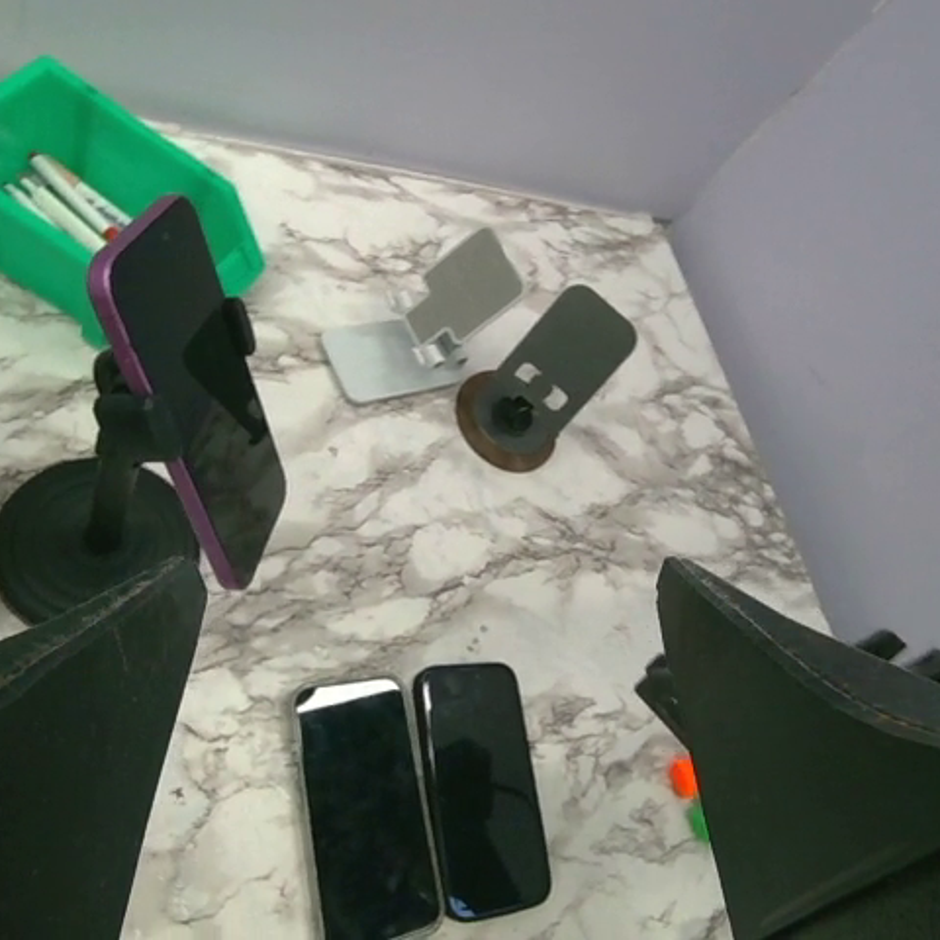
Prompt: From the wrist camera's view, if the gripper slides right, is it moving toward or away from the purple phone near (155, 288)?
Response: away from

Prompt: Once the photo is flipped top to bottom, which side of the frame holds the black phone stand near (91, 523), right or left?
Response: left

